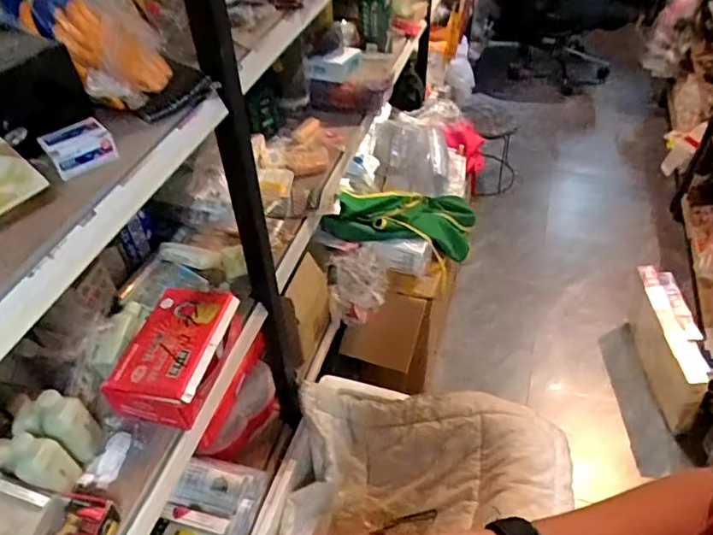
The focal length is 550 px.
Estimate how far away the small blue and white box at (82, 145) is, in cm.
49.0
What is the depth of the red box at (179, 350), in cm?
72.9
